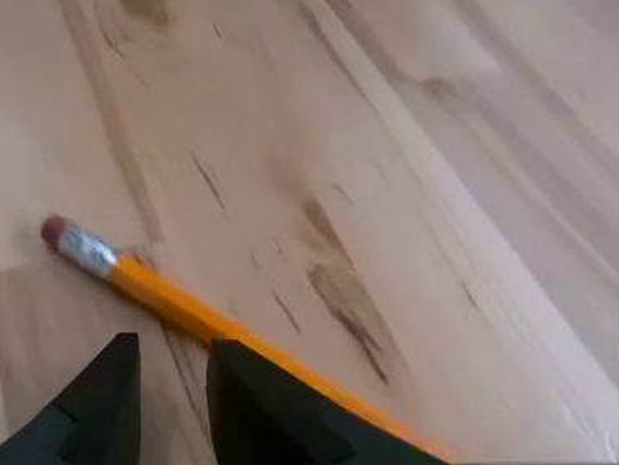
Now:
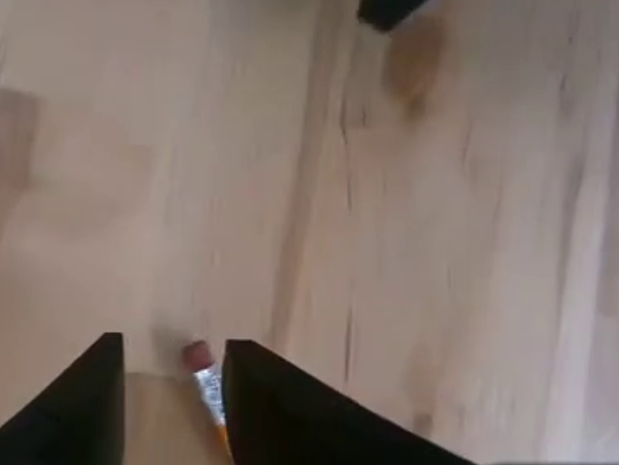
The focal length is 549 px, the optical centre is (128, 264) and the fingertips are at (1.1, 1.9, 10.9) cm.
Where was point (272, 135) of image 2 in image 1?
[56, 66]
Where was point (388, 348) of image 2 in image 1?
[242, 165]
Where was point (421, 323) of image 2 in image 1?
[258, 138]
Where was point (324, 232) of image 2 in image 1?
[135, 109]
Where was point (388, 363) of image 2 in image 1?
[249, 175]
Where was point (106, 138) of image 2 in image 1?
out of view
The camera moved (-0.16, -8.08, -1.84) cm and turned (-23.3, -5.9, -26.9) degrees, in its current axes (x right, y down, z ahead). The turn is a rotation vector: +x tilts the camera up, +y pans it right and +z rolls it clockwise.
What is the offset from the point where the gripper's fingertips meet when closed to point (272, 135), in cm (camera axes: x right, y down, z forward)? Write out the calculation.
Match in image 1: (56, 66)
Lens distortion: small
Without the rotation = (56, 66) rotated by (23.3, 5.9, 26.9) degrees = (287, -243)
Shift in y = -243 - 135 = -378 px
Pixels from centre = -243 - 264 = -507 px
Depth = (focal length · move down - pixels from centre · move ahead) / shift = (549 · (-8.08) - (-507) · (-1.84)) / (-378) = (-4435.92 - 932.88) / (-378) = -5368.8 / (-378) = 14.2 cm
Right of the camera = (x - centre x) · depth / focal length = (272 - 128) · 14.2 / 549 = 3.7 cm
Down from the camera = (y - centre y) · depth / focal length = (135 - 264) · 14.2 / 549 = -3.3 cm
From the fingertips = (right, down, depth) - fingertips = (3.7, -3.3, 14.2) - (1.1, 1.9, 10.9) = (2.6, -5.2, 3.3) cm
Between the fingers? no
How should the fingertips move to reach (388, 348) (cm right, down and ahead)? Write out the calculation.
Match in image 1: (242, 165)
Lens distortion: small
Without the rotation = (242, 165) rotated by (23.3, 5.9, 26.9) degrees = (421, -2)
Shift in y = -2 - 348 = -350 px
Pixels from centre = -2 - 264 = -266 px
Depth = (focal length · move down - pixels from centre · move ahead) / shift = (549 · (-8.08) - (-266) · (-1.84)) / (-350) = (-4435.92 - 489.44) / (-350) = -4925.36 / (-350) = 14.1 cm
Right of the camera = (x - centre x) · depth / focal length = (388 - 128) · 14.1 / 549 = 6.7 cm
Down from the camera = (y - centre y) · depth / focal length = (348 - 264) · 14.1 / 549 = 2.2 cm
From the fingertips = (right, down, depth) - fingertips = (6.7, 2.2, 14.1) - (1.1, 1.9, 10.9) = (5.6, 0.3, 3.2) cm
Between the fingers? no
